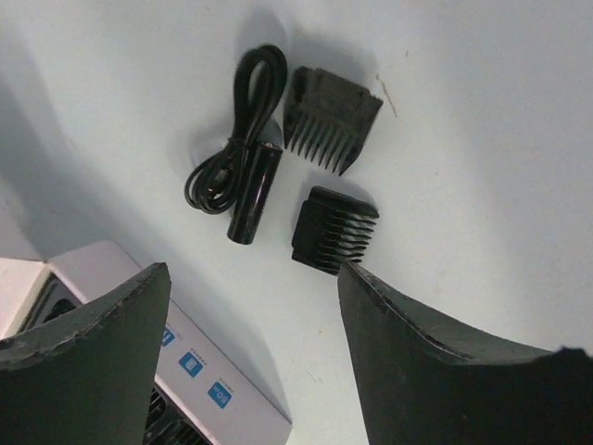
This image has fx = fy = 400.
Along the camera's viewing axis, the larger comb attachment at (x=332, y=107) is 22 cm out.
From the image, the width of the larger comb attachment at (x=332, y=107) is estimated at 5 cm.
